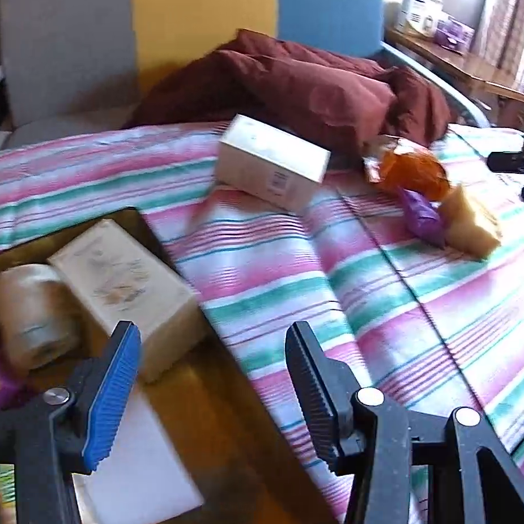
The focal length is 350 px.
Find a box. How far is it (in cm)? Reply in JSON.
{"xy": [262, 161], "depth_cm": 30.5}
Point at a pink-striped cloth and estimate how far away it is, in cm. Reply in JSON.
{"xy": [441, 329], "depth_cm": 24.1}
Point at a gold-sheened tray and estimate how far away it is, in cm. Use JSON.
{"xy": [265, 521], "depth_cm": 15.8}
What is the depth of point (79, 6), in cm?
68.9
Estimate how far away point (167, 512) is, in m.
0.139
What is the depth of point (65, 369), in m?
0.220
